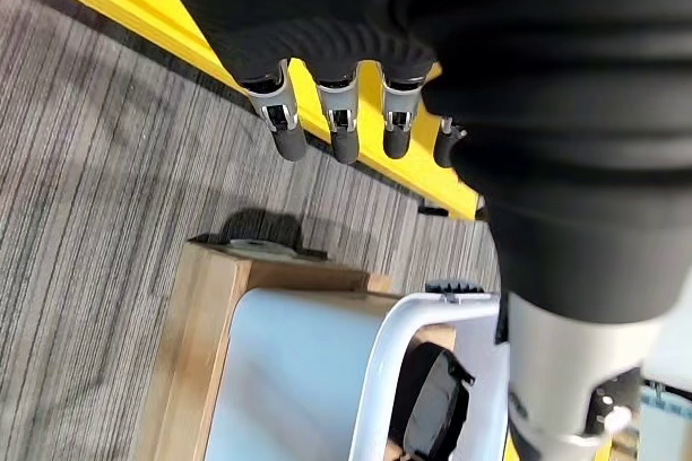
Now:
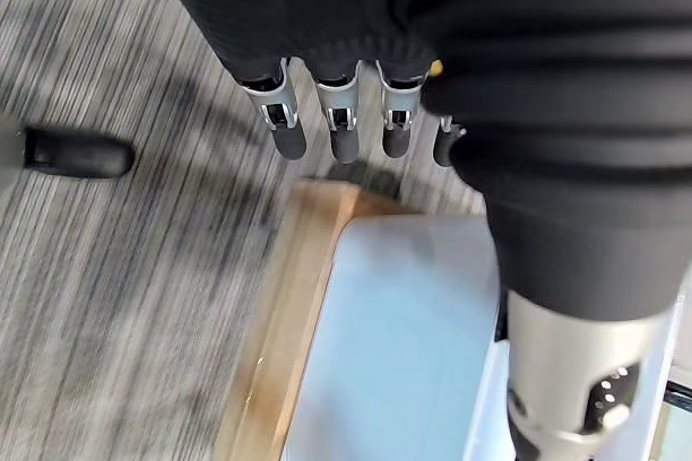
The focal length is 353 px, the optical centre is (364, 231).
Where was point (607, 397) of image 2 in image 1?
on the gripper
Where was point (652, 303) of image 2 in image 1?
on the gripper
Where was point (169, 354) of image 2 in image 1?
[63, 412]
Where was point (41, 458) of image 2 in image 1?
out of view
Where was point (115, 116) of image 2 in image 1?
out of view
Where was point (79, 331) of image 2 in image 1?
out of view
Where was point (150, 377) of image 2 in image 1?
[46, 440]
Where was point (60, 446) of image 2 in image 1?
out of view
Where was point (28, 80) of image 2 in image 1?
out of view
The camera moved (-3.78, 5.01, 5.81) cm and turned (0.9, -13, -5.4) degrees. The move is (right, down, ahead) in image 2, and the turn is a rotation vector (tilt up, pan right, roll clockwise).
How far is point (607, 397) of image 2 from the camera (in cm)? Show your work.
Match in image 1: it moves with the camera, so can't triangulate
Estimated depth ≈ 7.0 cm
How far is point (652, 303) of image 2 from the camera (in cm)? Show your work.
Match in image 1: it moves with the camera, so can't triangulate
Estimated depth ≈ 6.2 cm
